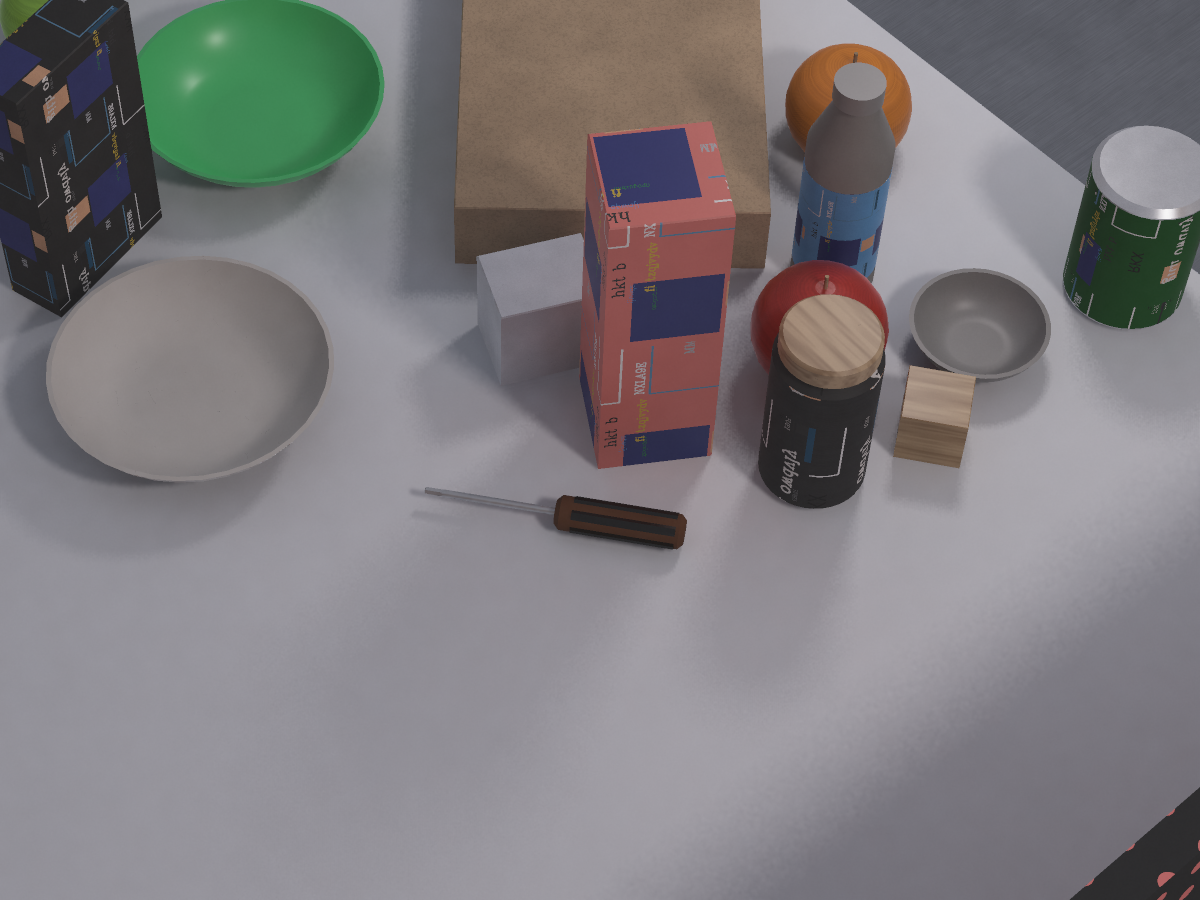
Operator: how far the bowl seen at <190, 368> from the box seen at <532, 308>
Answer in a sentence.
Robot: I'd say 21 cm.
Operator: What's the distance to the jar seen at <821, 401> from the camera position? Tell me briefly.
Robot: Close to 146 cm.
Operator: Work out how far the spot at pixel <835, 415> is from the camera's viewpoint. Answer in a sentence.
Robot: It's about 147 cm away.
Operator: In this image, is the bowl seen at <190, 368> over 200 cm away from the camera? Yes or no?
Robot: No.
